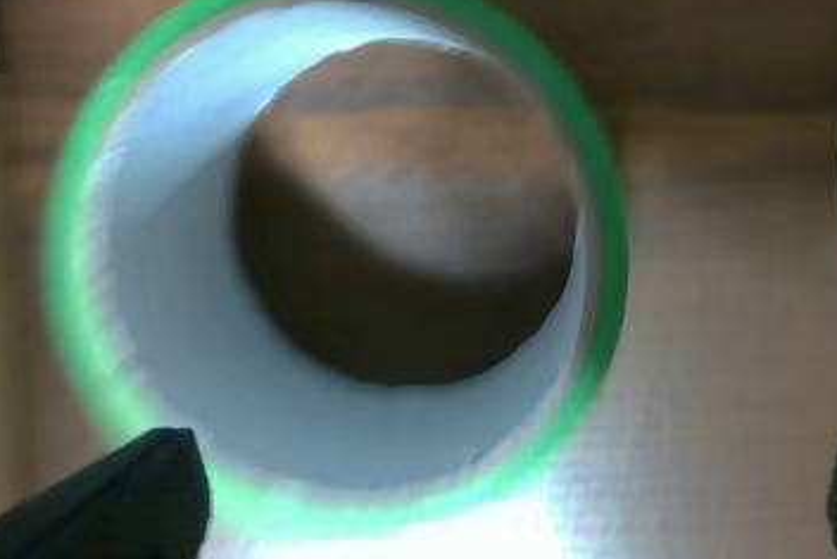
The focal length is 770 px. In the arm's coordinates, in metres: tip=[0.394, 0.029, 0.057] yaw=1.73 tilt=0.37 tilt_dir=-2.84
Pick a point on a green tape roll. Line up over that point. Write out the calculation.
Green tape roll: pixel (343, 457)
Where the gripper would land: (520, 424)
Error right in the picture ≈ -0.031 m
Error up in the picture ≈ -0.012 m
Picture right, in the arm's axes = (cos(yaw), sin(yaw)) = (cos(1.73), sin(1.73)) = (-0.159, 0.987)
Picture up, in the arm's axes = (-sin(yaw), cos(yaw)) = (-0.987, -0.159)
Move = error right × picture right + error up × picture up = -0.031 × (-0.159, 0.987) + (-0.012) × (-0.987, -0.159) = (0.017, -0.029) m
Goal = tip + move = (0.394, 0.029) + (0.017, -0.029) = (0.411, 0.000) m
Distance to move = √(0.017² + (-0.029)²) = 0.034 m
Lined up before moving (within 0.02 m)? 0.034 ≥ 0.02, so no
